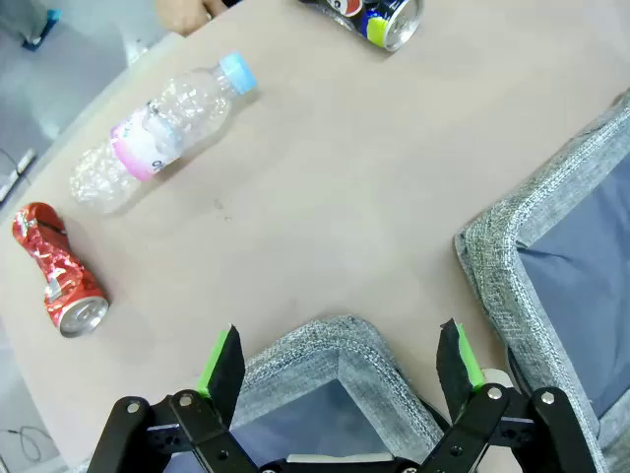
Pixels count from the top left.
Looking through the camera, the dark printed can near (379, 15) is about 215mm away.
The distance between the lens and the point at (255, 91) is 269mm.
As for the point at (387, 374) and the point at (253, 221), the farther away is the point at (253, 221).
